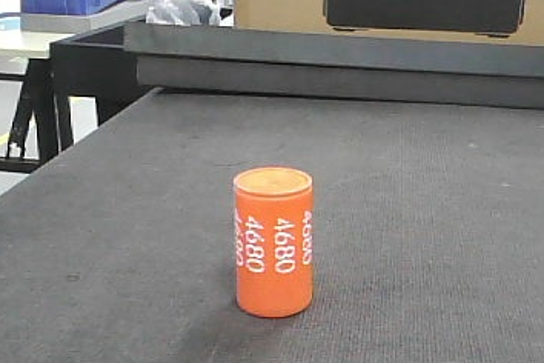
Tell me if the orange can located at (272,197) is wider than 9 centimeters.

No.

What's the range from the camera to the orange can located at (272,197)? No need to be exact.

0.42 meters.

